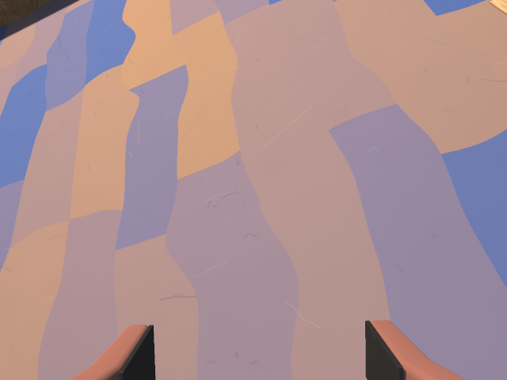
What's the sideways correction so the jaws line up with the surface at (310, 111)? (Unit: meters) Right by 0.034 meters
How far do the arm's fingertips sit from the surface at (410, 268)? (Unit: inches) Roughly 3.8 inches
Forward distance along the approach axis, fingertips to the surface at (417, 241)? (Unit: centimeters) Roughly 7.1 centimeters
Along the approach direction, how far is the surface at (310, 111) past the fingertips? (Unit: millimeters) Roughly 146 millimeters
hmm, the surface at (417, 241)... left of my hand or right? Right
